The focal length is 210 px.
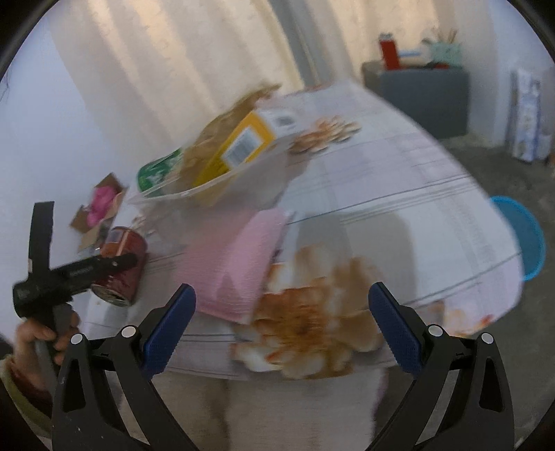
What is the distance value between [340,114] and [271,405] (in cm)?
44.8

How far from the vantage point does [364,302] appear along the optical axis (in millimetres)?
130

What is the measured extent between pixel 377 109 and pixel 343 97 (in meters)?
0.11

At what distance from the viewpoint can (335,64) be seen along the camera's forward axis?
78.1cm

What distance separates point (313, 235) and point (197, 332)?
0.16 meters

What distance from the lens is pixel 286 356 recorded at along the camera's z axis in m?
0.13

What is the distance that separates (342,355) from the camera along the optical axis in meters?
0.12

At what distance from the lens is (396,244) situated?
17.5 cm

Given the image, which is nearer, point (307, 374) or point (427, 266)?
point (307, 374)

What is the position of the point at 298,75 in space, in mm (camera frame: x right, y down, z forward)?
(84, -794, 889)

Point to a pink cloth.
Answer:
[236, 266]

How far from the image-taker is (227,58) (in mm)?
774

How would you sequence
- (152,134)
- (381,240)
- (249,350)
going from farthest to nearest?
1. (152,134)
2. (381,240)
3. (249,350)

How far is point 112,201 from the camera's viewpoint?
101.8 centimetres

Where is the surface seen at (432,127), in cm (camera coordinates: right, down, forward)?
(79.0, -53.3, 82.0)

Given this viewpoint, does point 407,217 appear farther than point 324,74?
No

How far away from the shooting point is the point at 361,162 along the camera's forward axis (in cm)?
25.9

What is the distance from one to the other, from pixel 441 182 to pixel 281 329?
0.23m
